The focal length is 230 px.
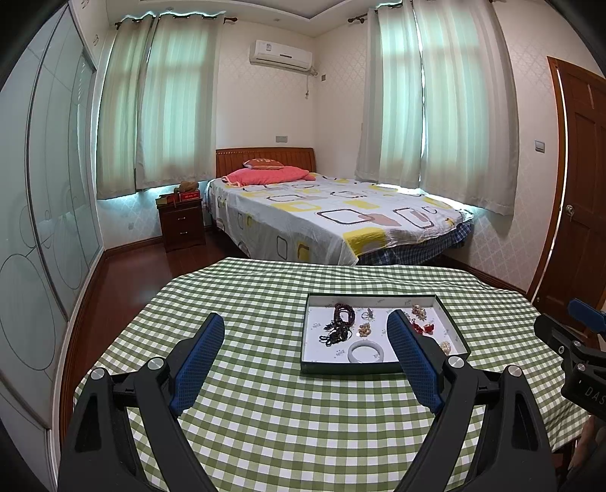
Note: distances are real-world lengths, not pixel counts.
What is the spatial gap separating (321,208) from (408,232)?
447mm

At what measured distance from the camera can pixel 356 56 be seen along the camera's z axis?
1.938 m

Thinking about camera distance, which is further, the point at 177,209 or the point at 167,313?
the point at 177,209

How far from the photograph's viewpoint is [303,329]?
1.391 feet

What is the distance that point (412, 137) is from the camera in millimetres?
1716

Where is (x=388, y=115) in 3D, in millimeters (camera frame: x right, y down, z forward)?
(775, -1297, 1821)

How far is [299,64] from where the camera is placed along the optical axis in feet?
7.466

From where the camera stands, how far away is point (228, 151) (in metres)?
2.326

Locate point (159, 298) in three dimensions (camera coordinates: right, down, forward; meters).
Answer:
(-0.397, 0.122, 0.531)

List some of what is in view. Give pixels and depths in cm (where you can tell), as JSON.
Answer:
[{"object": "glass wardrobe", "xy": [46, 227]}, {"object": "bangle", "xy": [366, 352]}, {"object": "tray", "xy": [349, 369], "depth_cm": 34.8}]

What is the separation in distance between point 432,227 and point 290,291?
3.299 feet

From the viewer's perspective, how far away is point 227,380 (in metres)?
0.337

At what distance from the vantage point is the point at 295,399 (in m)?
0.314

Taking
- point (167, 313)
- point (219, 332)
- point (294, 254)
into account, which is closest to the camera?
point (219, 332)

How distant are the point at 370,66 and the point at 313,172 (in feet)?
5.315

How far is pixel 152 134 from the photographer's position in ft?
5.605

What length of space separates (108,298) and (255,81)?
2745 mm

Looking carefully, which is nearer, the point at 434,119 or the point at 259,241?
the point at 259,241
